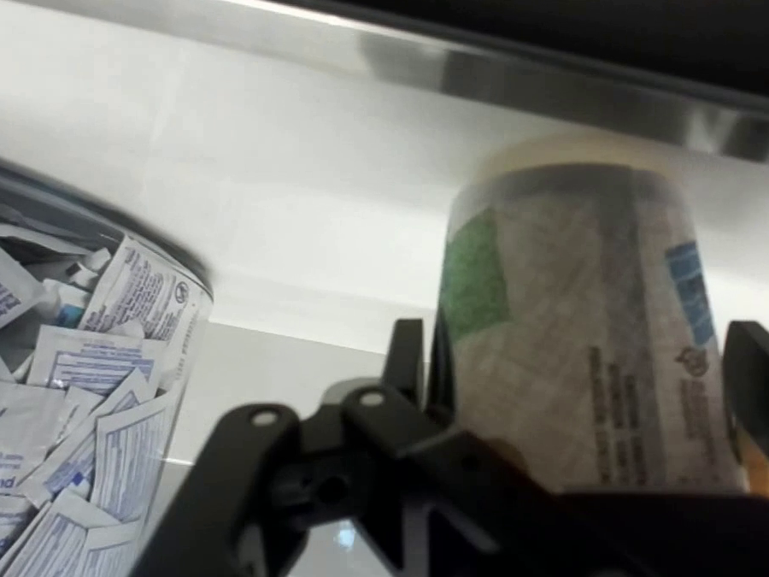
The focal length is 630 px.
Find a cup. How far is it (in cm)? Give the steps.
Position in the image: (570, 309)
Opposite edges: (448, 368), (710, 314)
Size in pixels = √((710 − 448)² + (368 − 314)²) = 268 px
Actual size ≈ 5.9 cm
Distance = focal length × actual size ÷ size in pixels = 630 × 5.9 ÷ 268 = 13.9 cm
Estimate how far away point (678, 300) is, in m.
0.136
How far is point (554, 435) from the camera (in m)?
0.121
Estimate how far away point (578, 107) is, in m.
0.123
